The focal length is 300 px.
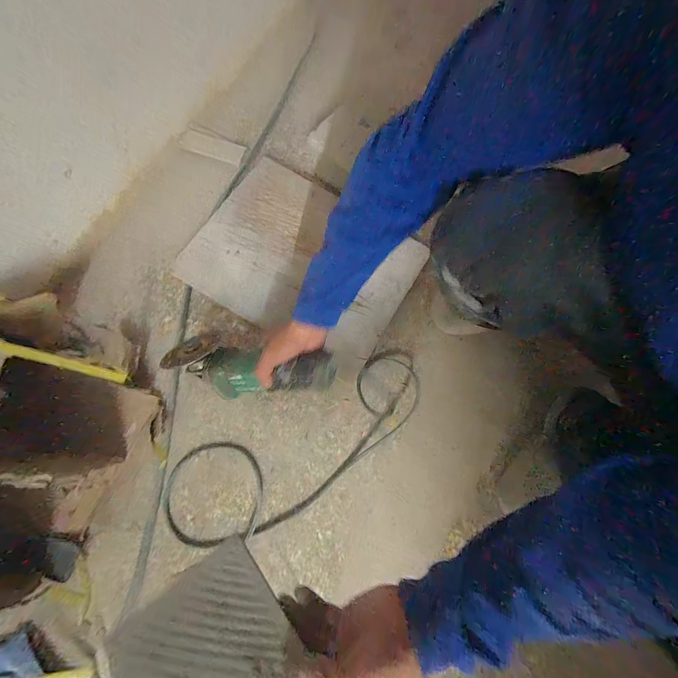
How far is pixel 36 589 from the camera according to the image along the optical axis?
0.430 meters

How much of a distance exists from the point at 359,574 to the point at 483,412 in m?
0.334

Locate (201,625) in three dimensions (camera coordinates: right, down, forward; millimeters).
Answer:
(-109, 227, 239)

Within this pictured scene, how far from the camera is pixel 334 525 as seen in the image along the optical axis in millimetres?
495

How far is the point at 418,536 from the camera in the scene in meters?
0.491

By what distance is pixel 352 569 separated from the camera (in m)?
0.472

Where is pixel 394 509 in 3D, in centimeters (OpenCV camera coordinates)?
(9.4, 28.5, 50.5)

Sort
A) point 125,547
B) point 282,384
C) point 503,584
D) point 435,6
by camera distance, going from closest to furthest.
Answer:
1. point 503,584
2. point 282,384
3. point 125,547
4. point 435,6

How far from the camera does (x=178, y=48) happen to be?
610 mm

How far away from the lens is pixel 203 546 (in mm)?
476

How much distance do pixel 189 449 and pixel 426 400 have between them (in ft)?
1.395

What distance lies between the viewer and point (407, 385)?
55.5 centimetres

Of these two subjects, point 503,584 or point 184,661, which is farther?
point 503,584

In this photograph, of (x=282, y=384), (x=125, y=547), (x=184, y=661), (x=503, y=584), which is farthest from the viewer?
(x=125, y=547)

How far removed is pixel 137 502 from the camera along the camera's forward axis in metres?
0.499

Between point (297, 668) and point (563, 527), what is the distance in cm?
25.9

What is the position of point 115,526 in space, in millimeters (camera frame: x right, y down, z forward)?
(-356, 300, 481)

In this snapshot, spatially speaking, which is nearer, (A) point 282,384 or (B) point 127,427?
(A) point 282,384

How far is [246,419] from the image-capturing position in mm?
533

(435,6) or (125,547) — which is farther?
(435,6)

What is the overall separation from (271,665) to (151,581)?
0.339 m

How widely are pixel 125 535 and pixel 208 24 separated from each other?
0.932 m

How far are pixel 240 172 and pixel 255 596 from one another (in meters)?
0.710
